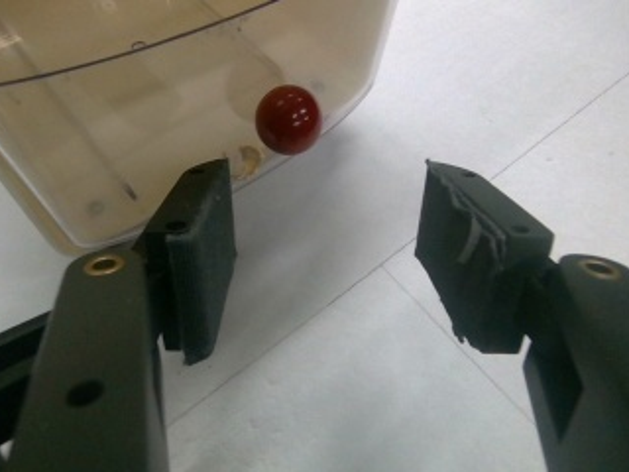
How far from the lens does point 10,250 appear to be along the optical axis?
0.141 metres

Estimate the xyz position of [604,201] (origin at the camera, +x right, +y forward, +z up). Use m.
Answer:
(0.118, 0.177, 0.014)

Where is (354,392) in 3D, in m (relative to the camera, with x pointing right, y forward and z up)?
(0.012, 0.130, -0.047)

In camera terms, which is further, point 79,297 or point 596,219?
point 596,219

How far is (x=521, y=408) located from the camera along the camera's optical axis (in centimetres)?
13.2

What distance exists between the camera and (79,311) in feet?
0.218

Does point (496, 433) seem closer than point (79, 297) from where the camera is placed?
No

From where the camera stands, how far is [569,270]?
0.075 m

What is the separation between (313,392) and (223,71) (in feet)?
0.412

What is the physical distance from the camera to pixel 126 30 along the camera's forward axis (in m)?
0.181

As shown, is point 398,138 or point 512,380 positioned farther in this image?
point 398,138

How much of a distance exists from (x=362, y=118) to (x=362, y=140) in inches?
0.51

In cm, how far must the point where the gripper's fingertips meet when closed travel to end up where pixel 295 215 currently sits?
5.3

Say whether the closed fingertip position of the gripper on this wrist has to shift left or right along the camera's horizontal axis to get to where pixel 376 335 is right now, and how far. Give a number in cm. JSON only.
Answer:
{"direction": "right", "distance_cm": 1.9}

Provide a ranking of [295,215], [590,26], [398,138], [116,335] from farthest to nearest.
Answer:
[590,26] > [398,138] > [295,215] > [116,335]

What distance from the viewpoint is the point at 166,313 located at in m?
0.082

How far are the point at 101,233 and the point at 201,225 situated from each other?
0.060 m

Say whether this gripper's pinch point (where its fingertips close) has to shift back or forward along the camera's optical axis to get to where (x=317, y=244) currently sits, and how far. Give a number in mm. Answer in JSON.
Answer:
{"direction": "forward", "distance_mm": 47}

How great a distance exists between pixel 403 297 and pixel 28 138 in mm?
140

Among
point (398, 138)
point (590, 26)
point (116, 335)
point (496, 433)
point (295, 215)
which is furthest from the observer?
point (590, 26)

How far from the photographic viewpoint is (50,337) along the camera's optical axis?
6.1 cm

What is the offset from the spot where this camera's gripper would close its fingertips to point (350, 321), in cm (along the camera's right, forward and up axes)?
(1.1, 3.3, -3.3)

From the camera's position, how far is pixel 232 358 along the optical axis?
0.430 ft

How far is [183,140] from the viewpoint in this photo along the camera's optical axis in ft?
0.489

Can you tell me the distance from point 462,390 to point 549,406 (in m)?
0.066

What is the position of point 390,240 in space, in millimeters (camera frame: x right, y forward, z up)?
(28, 158, -2)

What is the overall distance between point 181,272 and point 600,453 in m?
0.070
